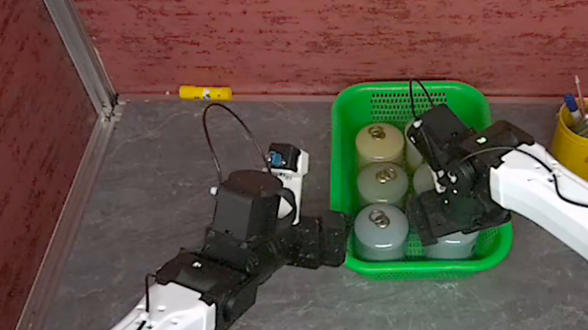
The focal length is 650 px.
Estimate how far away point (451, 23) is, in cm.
113.3
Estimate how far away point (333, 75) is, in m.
1.23
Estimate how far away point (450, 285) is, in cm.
98.8
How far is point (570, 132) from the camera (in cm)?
104.2
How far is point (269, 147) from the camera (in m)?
0.76
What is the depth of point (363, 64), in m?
1.21
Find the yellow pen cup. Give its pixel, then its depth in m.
(587, 154), 1.051 m
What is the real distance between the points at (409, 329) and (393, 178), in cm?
22.7
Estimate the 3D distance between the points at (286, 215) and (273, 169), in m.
0.06
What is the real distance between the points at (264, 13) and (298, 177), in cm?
45.3
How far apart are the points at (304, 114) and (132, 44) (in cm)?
33.4
